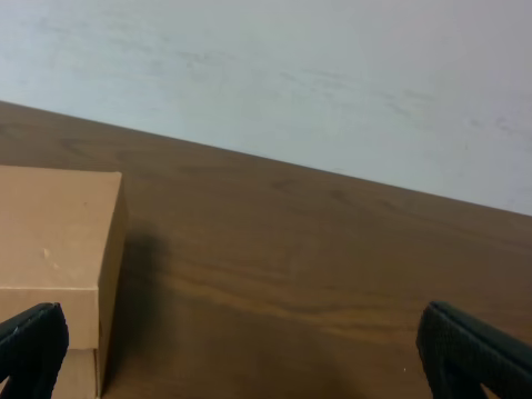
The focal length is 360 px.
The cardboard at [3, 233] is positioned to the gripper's left.
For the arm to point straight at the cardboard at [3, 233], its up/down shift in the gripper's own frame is 3 centimeters down.
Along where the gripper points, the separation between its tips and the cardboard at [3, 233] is 11 centimeters.
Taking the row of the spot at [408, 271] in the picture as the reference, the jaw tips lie below it.
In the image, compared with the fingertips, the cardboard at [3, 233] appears higher.
